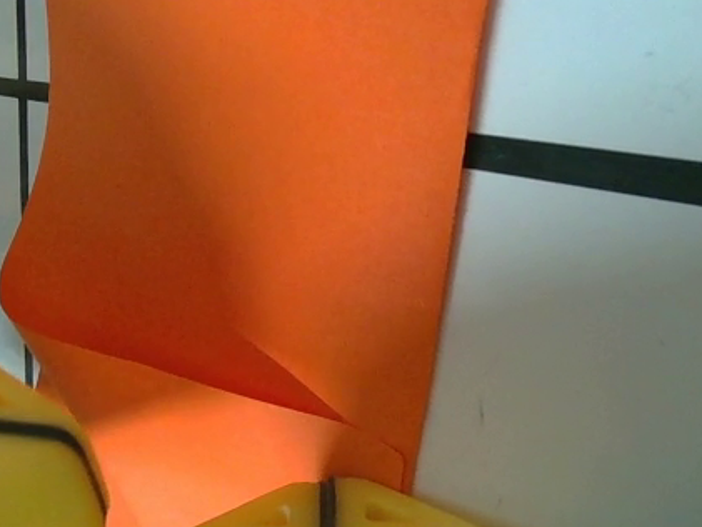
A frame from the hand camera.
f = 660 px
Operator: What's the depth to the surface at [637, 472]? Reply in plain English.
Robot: It's 6.9 centimeters away.
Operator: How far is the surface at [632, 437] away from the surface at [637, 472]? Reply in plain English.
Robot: Around 0.4 centimeters.
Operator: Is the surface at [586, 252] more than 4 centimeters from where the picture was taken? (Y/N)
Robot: Y
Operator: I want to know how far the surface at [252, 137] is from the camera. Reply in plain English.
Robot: About 9.6 centimeters from the camera.
